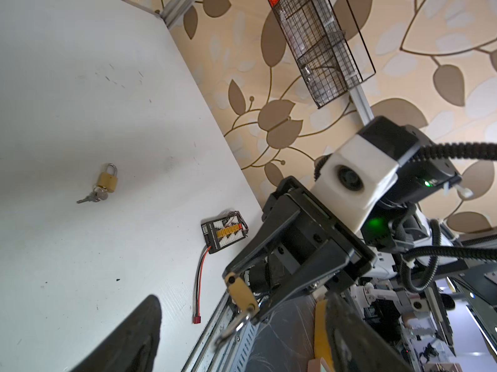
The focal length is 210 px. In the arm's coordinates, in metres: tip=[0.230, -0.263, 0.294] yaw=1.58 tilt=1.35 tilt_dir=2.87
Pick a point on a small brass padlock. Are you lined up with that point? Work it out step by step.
Small brass padlock: pixel (108, 180)
Going straight down, the gripper lands at: (35, 360)
Offset right in the picture ≈ -0.027 m (measured parallel to the ground, though from here the point appears right of the landing spot)
Offset up in the picture ≈ 0.212 m
Picture right, in the arm's axes = (cos(yaw), sin(yaw)) = (cos(1.58), sin(1.58)) = (-0.009, 1.000)
Picture up, in the arm's axes = (-sin(yaw), cos(yaw)) = (-1.000, -0.009)
Move = offset right * picture right + offset up * picture up = -0.027 * (-0.009, 1.000) + 0.212 * (-1.000, -0.009) = (-0.212, -0.029) m
Target = tip + move = (0.230, -0.263) + (-0.212, -0.029) = (0.018, -0.292) m
Length of the move = sqrt((-0.212)^2 + (-0.029)^2) = 0.214 m
Lined up (within 0.02 m)? 0.214 >= 0.02, so no
